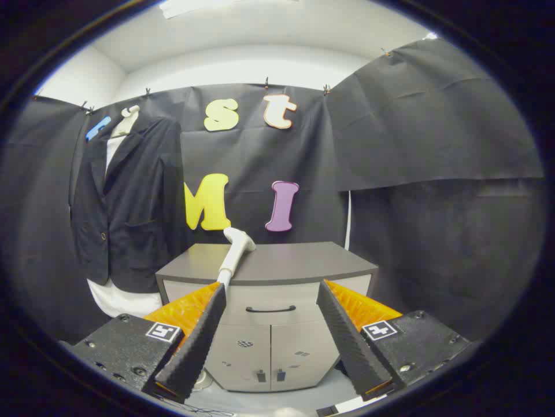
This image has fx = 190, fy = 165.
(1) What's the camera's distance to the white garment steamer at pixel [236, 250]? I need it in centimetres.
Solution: approximately 43.2 centimeters
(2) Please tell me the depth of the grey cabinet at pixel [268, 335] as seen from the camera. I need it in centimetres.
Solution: approximately 38.3 centimeters
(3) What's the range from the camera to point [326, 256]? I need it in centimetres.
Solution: approximately 52.2 centimeters
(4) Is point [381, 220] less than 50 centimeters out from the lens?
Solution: no
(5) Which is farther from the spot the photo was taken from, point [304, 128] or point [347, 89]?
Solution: point [304, 128]
